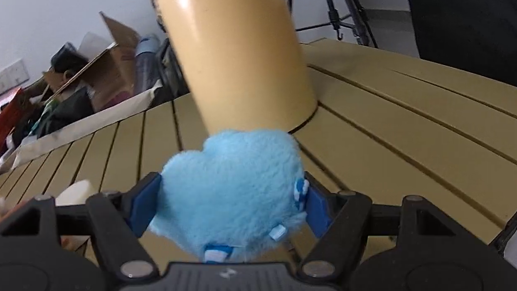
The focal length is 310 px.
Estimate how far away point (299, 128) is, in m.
0.332
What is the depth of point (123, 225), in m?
0.074
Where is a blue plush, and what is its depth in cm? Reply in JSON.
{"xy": [229, 192], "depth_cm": 11.6}
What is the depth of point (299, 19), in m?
1.174
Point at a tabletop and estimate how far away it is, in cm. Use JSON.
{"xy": [416, 121], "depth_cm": 25.8}
